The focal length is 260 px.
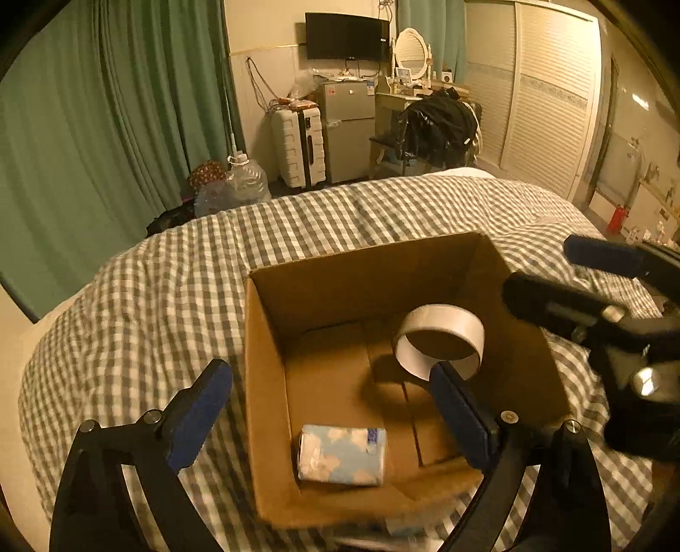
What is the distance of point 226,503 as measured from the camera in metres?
0.16

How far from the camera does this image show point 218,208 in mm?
1506

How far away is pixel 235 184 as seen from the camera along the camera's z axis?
52.73 inches

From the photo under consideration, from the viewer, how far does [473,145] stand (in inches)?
46.73

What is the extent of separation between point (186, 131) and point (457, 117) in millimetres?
1864

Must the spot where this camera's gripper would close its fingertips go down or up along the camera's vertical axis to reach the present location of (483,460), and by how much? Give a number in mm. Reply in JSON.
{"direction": "down", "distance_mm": 19}

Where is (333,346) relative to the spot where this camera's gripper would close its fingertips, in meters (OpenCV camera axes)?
(0.005, 0.024, 0.141)

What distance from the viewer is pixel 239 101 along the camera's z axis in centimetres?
148.3

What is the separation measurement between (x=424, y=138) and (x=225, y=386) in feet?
4.64

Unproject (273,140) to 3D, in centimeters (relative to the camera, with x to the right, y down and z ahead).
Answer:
(-42.4, -113.9, 172.5)

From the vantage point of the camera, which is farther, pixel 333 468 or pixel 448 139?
pixel 448 139

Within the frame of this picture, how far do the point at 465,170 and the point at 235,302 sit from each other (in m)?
0.80

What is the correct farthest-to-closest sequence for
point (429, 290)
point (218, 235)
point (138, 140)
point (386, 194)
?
point (138, 140) → point (386, 194) → point (218, 235) → point (429, 290)

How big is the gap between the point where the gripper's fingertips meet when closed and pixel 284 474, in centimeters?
11.4

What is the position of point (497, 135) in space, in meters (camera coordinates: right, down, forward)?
(1.659, -1.536, 1.845)

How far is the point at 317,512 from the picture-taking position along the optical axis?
0.425 feet

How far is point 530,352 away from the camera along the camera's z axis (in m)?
0.16

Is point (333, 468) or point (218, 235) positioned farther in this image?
point (218, 235)

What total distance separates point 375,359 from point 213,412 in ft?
0.64

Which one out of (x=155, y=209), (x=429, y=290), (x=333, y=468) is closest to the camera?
(x=333, y=468)

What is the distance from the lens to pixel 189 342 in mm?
237

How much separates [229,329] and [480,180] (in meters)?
0.60

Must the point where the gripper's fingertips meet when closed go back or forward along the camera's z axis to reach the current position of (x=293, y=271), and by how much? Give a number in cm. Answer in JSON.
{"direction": "forward", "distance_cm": 7.8}

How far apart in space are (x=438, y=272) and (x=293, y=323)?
0.15 meters

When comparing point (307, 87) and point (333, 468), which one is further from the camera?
point (307, 87)

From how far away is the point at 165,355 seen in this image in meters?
0.23

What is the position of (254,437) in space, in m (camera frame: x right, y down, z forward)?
(-0.044, 0.087, 0.133)
